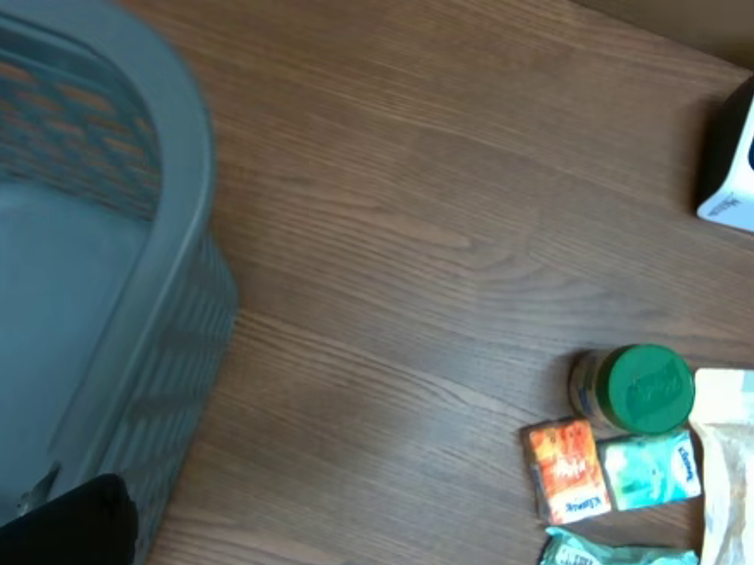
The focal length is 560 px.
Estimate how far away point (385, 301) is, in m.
0.478
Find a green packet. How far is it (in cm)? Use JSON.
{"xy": [651, 472], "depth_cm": 44.7}
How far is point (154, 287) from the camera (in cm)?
19.2
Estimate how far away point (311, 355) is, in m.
0.467
